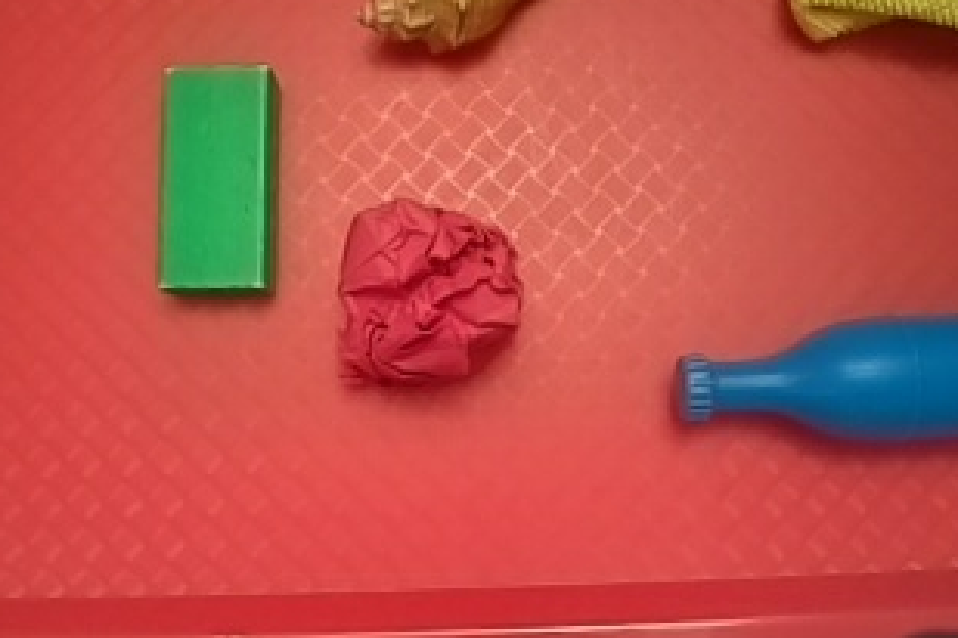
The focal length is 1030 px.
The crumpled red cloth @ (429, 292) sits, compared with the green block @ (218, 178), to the right in the photo.
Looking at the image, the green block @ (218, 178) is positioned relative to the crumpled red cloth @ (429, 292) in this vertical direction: up.
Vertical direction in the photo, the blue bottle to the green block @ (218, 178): up.
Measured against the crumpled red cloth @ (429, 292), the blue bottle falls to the right in the image.
